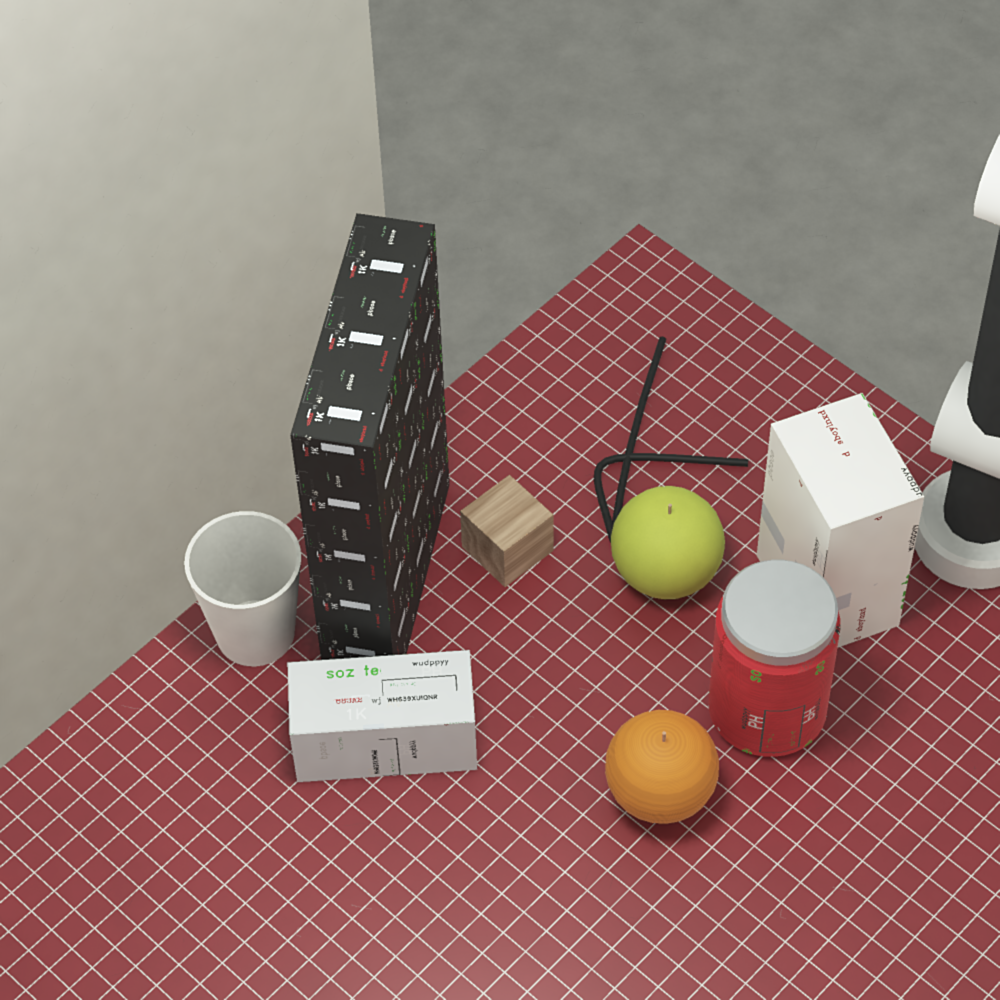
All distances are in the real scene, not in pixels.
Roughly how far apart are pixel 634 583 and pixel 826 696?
0.555ft

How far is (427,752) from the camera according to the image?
189.2 cm

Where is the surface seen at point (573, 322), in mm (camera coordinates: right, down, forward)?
(58, -140, 2145)

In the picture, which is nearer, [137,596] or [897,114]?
[137,596]

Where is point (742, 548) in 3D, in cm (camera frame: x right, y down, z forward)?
(18.0, 3.6, 202.1)

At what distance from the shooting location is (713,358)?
2123 mm

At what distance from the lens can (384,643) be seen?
1.899m

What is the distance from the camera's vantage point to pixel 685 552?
194.1 cm

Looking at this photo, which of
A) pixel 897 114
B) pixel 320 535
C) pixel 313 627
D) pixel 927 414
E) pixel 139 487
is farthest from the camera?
pixel 897 114

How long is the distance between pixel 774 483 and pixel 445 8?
73.59 inches

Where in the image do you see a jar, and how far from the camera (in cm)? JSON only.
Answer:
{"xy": [773, 658], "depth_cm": 181.2}

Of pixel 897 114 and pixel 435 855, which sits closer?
pixel 435 855

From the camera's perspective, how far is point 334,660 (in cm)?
189.2

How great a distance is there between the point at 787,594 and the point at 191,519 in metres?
0.903

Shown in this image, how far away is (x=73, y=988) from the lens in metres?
1.828

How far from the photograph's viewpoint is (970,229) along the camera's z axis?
341.5 cm

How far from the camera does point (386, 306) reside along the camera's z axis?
5.800ft

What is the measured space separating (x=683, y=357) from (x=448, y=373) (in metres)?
1.194
